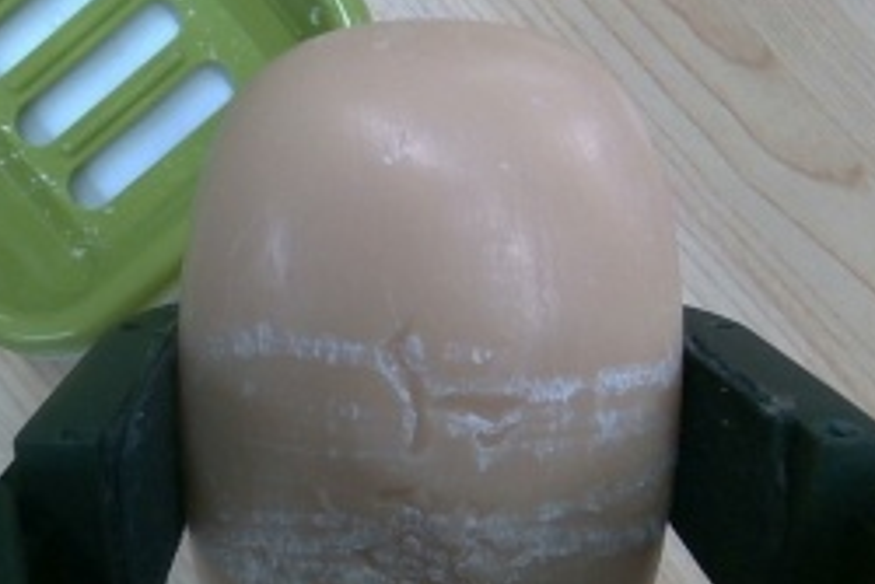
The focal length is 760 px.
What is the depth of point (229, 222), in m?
0.077
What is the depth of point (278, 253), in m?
0.074
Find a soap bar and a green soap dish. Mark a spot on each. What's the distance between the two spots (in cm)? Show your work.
Soap bar: pixel (432, 337), depth ≈ 7.2 cm
Green soap dish: pixel (8, 57), depth ≈ 15.9 cm
Offset in the image plane ≈ 10.1 cm
Depth offset = 15.9 − 7.2 = 8.7 cm
Straight-line distance = √(offset in the image plane² + depth offset²) = √(10.1² + 8.7²) = 13.3 cm
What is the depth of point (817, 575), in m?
0.072
